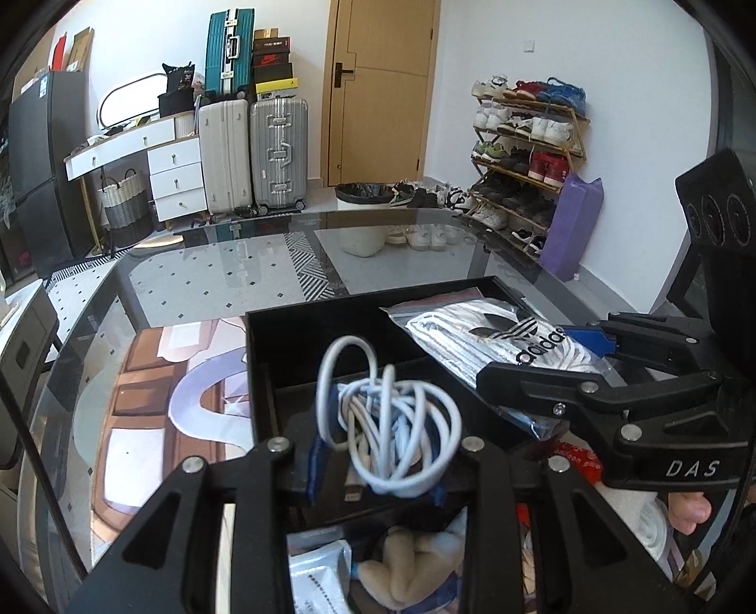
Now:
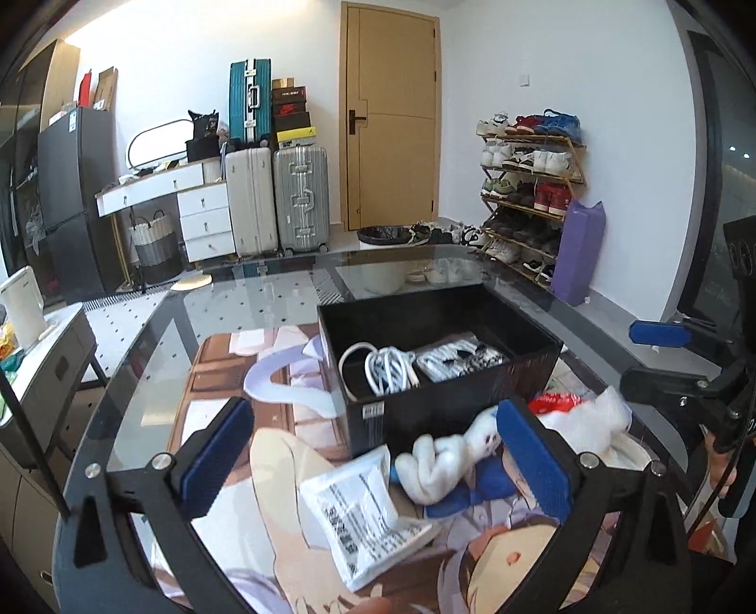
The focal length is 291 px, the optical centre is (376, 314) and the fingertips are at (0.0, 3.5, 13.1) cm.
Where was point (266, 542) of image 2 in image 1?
out of view
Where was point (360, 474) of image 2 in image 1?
[311, 575]
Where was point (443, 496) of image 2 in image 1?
[423, 598]
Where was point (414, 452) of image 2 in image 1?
[385, 557]
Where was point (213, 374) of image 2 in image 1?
[138, 389]
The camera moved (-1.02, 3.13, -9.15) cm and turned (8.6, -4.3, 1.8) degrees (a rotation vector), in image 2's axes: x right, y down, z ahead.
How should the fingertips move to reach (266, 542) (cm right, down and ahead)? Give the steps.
Same point in image 1: out of view, so can't triangulate
Depth ≈ 13.1 cm
Right of the camera ≈ -6.9 cm
Down from the camera ≈ 14.4 cm
Offset = (right, down, depth) - fingertips = (-6.9, 14.4, 13.1) - (0.0, 3.5, 13.1) = (-6.9, 10.9, 0.0) cm
Between the fingers? no
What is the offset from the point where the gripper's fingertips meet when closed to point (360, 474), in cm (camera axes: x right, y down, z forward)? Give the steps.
Same point in image 1: (311, 575)
Lens distortion: too large to triangulate
Depth ≈ 17.0 cm
Right of the camera ≈ -1.0 cm
Down from the camera ≈ 10.6 cm
Offset = (right, down, depth) - fingertips = (-1.0, 10.6, 17.0) - (0.0, 3.5, 13.1) = (-1.0, 7.1, 3.9) cm
Between the fingers? no
